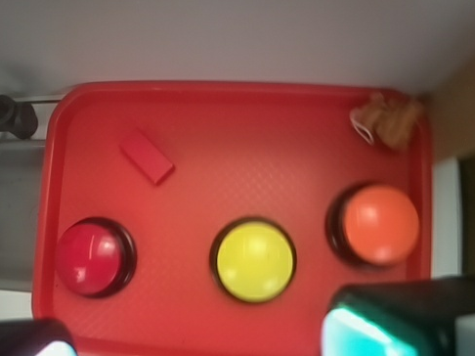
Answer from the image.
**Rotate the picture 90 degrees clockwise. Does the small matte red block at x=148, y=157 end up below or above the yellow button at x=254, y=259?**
above

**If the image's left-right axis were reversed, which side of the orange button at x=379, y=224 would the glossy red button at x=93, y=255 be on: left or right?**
right

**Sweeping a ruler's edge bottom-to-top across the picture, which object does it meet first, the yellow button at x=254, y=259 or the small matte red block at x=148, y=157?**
the yellow button

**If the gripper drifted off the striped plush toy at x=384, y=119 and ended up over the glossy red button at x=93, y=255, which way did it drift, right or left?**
left

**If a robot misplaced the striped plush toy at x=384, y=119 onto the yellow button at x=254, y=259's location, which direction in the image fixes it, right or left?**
right

